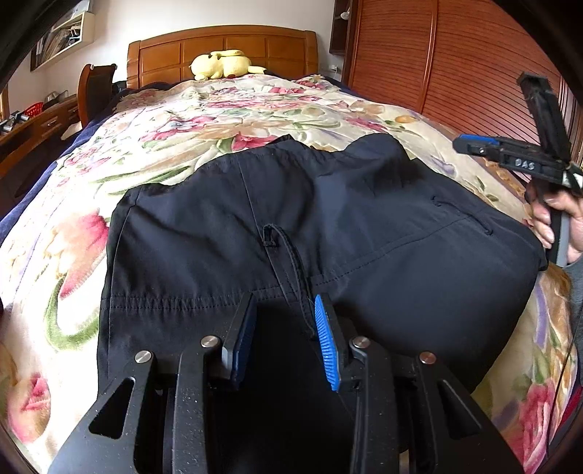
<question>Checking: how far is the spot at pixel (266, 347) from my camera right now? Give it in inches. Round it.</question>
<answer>4 in</answer>
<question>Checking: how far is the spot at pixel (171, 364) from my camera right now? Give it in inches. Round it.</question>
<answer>3 in</answer>
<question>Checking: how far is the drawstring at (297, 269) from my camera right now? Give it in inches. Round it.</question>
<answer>6 in</answer>
